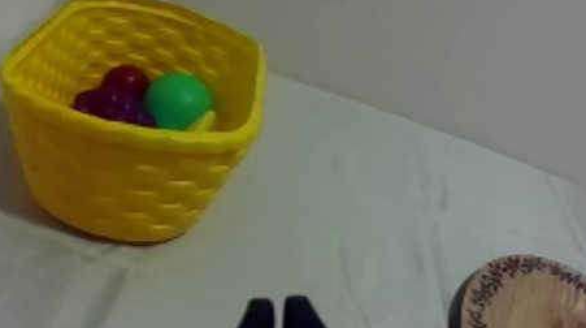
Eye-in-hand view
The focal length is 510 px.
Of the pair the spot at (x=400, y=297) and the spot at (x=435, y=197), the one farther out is the spot at (x=435, y=197).
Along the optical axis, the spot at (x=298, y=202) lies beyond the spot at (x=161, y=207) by 12 cm.
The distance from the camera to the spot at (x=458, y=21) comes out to 61 cm.
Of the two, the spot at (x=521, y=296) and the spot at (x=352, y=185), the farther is the spot at (x=352, y=185).
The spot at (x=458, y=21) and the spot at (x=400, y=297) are 38 cm apart.
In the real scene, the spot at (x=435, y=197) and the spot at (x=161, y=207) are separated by 31 cm, point to point.
